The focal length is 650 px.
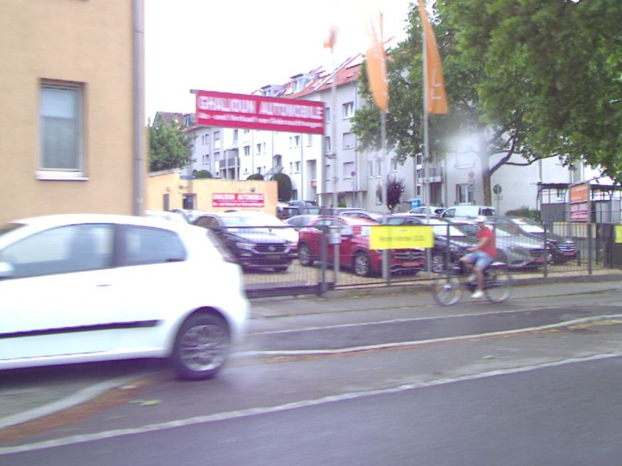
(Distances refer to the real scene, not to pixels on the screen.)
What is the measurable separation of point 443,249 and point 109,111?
28.9 ft

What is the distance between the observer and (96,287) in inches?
216

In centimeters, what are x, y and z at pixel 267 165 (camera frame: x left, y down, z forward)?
(492, -714, 7123)

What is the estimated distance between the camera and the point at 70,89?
10.9m

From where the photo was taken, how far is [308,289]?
1401 centimetres

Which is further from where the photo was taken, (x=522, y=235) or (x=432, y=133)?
(x=432, y=133)

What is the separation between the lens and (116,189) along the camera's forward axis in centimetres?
1114

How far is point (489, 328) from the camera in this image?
951cm

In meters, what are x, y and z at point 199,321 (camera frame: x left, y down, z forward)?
(1.06, 0.80, 6.08)

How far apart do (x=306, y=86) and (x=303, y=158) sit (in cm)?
698

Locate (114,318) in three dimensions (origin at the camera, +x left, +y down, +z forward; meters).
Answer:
(1.72, 0.72, 5.54)

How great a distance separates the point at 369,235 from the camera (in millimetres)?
14810

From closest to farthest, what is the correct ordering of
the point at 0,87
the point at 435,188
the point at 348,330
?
the point at 348,330
the point at 0,87
the point at 435,188

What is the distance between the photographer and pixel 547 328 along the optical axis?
382 inches

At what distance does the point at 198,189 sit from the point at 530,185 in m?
28.4

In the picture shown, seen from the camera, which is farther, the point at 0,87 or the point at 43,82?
the point at 43,82

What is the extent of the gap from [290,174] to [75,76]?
5743cm

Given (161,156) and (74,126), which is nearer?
(74,126)

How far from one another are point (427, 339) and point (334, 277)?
22.1 feet

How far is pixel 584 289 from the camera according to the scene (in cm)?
1537

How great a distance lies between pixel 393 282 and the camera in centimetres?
1525

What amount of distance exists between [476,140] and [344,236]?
84.0 feet

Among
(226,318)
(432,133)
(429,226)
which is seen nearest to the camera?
(226,318)
